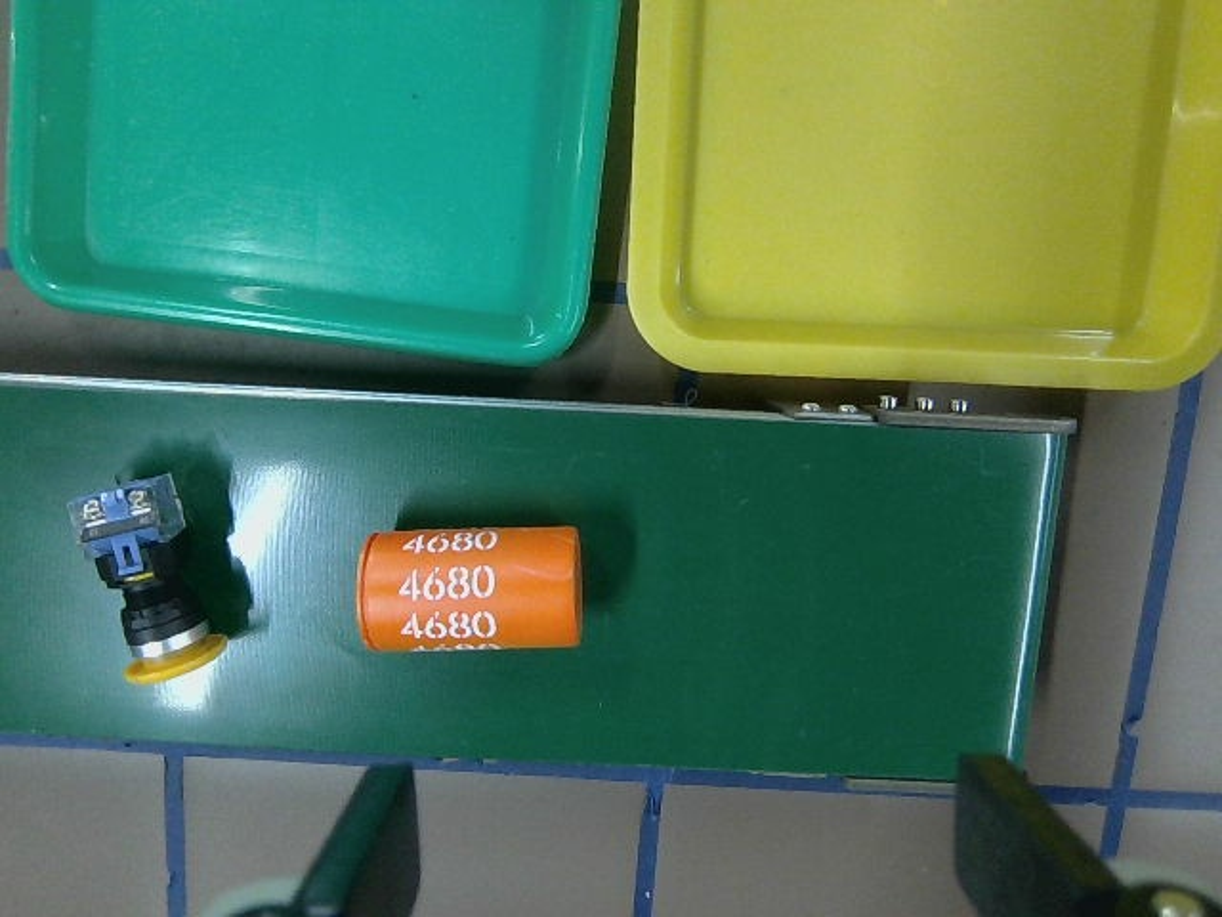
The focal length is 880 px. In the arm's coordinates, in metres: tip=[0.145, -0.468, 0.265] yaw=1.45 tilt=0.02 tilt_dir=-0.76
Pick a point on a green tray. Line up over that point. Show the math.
Green tray: pixel (371, 170)
Spot straight below the gripper: (652, 548)
Gap right in the image: about -0.124 m
Gap up in the image: about 0.163 m
Image right, in the arm's axes = (cos(yaw), sin(yaw)) = (cos(1.45), sin(1.45)) = (0.121, 0.993)
Image up, in the arm's axes = (-sin(yaw), cos(yaw)) = (-0.993, 0.121)
Move = gap right * image right + gap up * image up = -0.124 * (0.121, 0.993) + 0.163 * (-0.993, 0.121) = (-0.177, -0.103) m
Target = tip + move = (0.145, -0.468) + (-0.177, -0.103) = (-0.032, -0.571) m
Distance to move = sqrt((-0.177)^2 + (-0.103)^2) = 0.205 m
Lined up before the move (within 0.02 m)? 0.205 >= 0.02, so no
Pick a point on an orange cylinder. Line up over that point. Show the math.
Orange cylinder: pixel (434, 587)
Spot straight below the gripper: (652, 548)
Gap right in the image: about -0.082 m
Gap up in the image: about -0.006 m
Image right, in the arm's axes = (cos(yaw), sin(yaw)) = (cos(1.45), sin(1.45)) = (0.121, 0.993)
Image up, in the arm's axes = (-sin(yaw), cos(yaw)) = (-0.993, 0.121)
Move = gap right * image right + gap up * image up = -0.082 * (0.121, 0.993) + (-0.006) * (-0.993, 0.121) = (-0.004, -0.082) m
Target = tip + move = (0.145, -0.468) + (-0.004, -0.082) = (0.141, -0.550) m
Distance to move = sqrt((-0.004)^2 + (-0.082)^2) = 0.082 m
Lined up before the move (within 0.02 m)? 0.082 >= 0.02, so no
